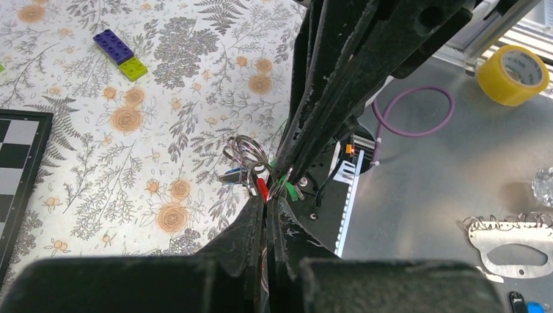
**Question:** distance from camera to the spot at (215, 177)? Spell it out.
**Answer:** forty-six centimetres

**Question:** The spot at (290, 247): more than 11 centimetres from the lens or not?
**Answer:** no

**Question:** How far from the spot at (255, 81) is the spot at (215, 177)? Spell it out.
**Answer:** eighteen centimetres

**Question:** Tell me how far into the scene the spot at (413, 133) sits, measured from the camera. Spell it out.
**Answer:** fifty-three centimetres

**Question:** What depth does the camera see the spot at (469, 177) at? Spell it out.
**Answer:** fifty-three centimetres

